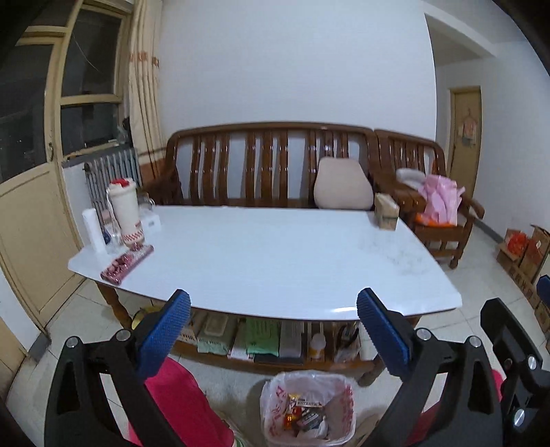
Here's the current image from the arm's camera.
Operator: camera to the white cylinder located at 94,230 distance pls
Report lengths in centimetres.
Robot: Approximately 45.7 centimetres.
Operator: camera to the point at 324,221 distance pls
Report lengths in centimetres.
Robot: Approximately 66.9 centimetres.
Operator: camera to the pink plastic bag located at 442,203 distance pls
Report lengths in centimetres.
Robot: Approximately 99.3 centimetres.
